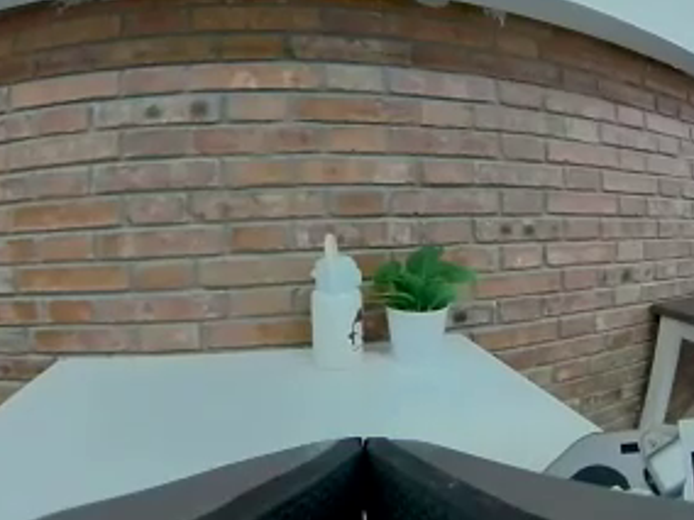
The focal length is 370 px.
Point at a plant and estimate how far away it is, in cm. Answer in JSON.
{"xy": [421, 286], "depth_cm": 59.8}
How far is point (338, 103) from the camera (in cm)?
66.4
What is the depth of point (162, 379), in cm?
55.7
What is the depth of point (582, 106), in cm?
78.2
